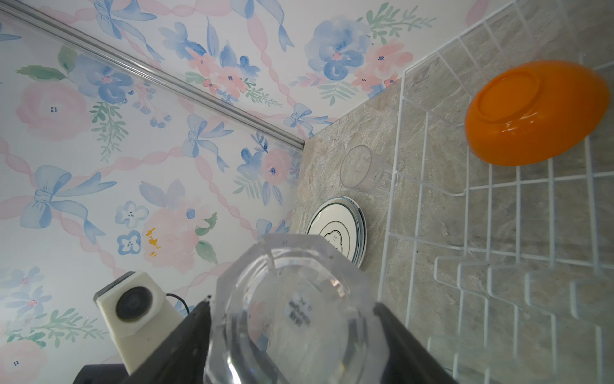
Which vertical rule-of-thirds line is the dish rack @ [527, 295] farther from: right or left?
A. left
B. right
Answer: A
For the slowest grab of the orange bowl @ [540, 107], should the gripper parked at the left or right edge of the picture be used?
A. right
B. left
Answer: B
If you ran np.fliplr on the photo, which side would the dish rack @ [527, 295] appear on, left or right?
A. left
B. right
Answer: A
